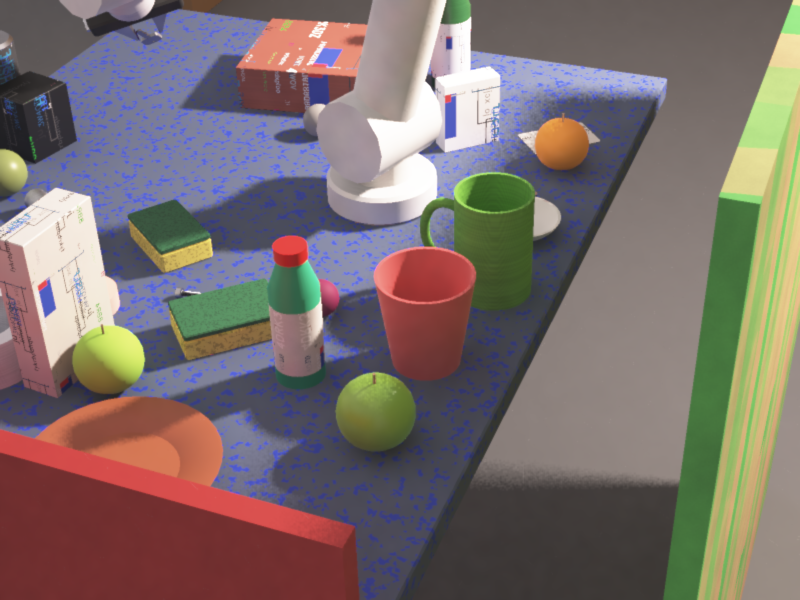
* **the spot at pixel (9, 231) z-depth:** 110.2 centimetres
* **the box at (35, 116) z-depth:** 151.7 centimetres
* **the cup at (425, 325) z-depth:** 113.8 centimetres
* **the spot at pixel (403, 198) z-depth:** 139.2 centimetres
